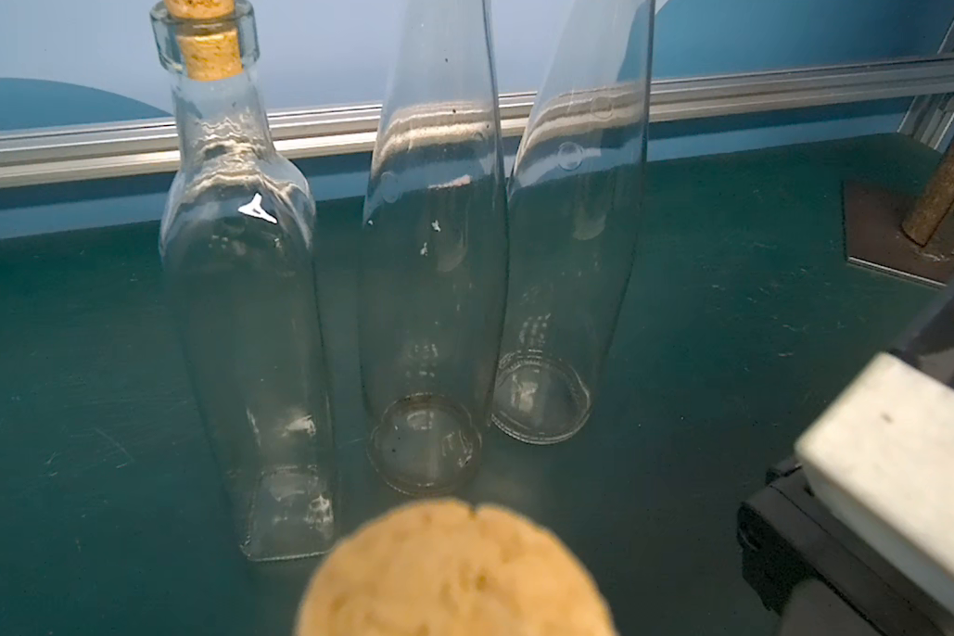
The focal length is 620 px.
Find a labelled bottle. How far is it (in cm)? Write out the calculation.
Position in the image: (240, 212)
Edge pixels: (162, 253), (313, 241)
Apparent size = sqrt((313 - 162)^2 + (253 - 241)^2) = 151 px
Actual size: about 5.0 cm
Distance from the camera = focal length * actual size / apparent size = 620 * 5.0 / 151 = 20.5 cm
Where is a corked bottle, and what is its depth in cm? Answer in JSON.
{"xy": [431, 220], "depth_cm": 24.9}
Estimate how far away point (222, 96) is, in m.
0.195
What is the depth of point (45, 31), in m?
0.454
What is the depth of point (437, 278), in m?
0.262
